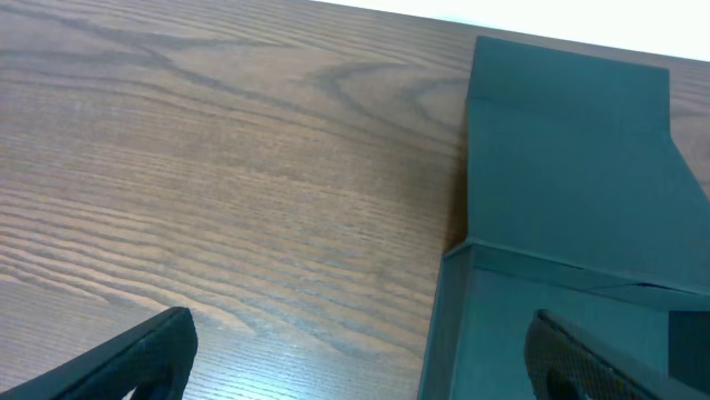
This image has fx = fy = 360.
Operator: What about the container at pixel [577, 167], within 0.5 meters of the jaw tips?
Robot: Yes
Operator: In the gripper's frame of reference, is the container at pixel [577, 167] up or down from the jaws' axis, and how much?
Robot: 0.037 meters down
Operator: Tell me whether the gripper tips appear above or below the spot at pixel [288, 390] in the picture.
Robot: Above
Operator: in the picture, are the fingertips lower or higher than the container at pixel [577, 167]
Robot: Lower
